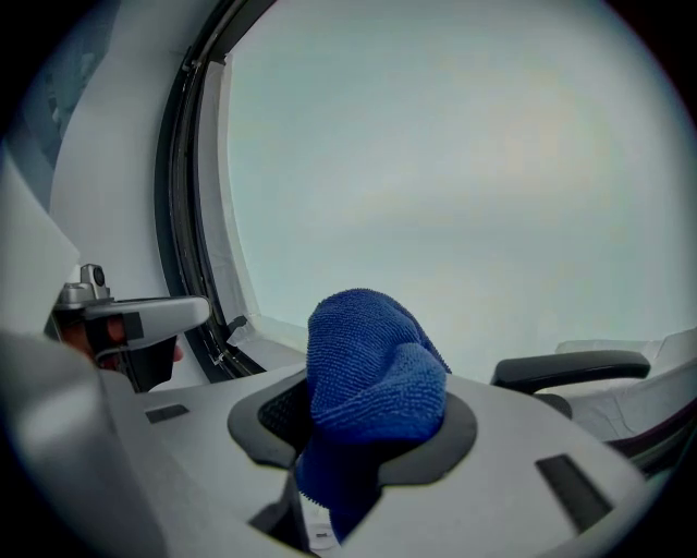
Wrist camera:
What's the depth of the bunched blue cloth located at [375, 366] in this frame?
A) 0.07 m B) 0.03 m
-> A)
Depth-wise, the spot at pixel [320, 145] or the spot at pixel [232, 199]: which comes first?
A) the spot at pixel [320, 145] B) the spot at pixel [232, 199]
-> A)
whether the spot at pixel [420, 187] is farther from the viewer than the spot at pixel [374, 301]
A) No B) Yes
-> B)
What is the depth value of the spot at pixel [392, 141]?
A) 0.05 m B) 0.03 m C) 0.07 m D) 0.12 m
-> D)
